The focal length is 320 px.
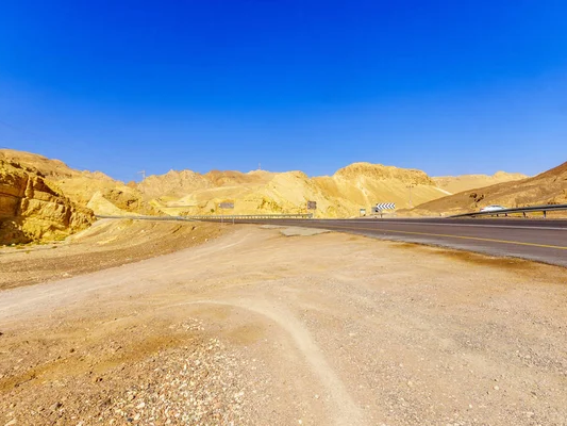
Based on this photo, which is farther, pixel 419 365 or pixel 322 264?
pixel 322 264

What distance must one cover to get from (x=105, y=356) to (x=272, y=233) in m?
18.1

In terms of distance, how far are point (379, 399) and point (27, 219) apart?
4766 centimetres

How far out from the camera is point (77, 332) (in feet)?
18.9

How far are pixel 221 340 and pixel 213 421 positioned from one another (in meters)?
1.87

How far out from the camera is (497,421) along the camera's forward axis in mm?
2889

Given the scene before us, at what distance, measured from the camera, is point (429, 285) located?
705 centimetres

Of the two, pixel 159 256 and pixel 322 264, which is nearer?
pixel 322 264

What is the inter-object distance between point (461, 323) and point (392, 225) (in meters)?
22.6

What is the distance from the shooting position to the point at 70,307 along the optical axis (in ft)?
25.1

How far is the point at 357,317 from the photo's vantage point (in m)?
5.50

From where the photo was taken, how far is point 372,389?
3.43 metres

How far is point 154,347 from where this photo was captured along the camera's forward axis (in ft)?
15.7

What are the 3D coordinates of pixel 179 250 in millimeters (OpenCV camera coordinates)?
(-6596, 2402, 19775)

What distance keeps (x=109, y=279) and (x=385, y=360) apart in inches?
419

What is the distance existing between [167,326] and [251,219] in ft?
141

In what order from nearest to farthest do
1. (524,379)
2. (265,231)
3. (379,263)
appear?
(524,379) → (379,263) → (265,231)

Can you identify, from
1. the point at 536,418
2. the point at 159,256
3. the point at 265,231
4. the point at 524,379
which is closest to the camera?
the point at 536,418

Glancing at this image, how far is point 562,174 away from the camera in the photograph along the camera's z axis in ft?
228

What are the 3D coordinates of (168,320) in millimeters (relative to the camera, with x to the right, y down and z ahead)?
(-2206, 2054, 5995)

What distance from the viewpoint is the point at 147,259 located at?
1740 cm

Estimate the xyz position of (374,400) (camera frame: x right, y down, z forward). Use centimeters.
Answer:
(92, 190, 323)

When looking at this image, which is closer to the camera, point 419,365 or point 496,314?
point 419,365
